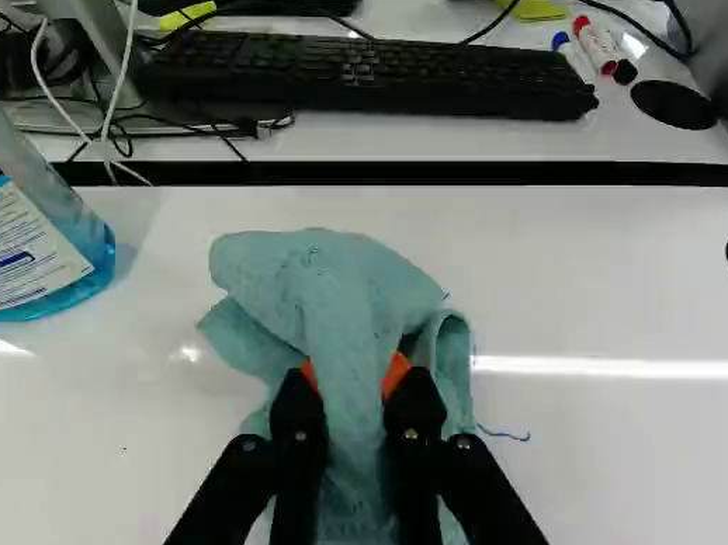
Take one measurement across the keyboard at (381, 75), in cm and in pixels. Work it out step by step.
Real size ~ 44.8 cm
Edges: (144, 63), (592, 86)
Apparent size = sqrt((592 - 144)**2 + (86 - 63)**2) = 449 px
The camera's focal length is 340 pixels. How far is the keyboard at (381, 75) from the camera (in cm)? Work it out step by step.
Depth = focal length * real size / apparent size = 340 * 44.8 / 449 = 33.9 cm
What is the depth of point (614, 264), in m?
0.259
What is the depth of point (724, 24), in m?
0.318
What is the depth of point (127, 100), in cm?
32.7
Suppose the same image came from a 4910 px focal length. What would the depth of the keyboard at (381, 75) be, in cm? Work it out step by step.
Depth = focal length * real size / apparent size = 4910 * 44.8 / 449 = 489.9 cm
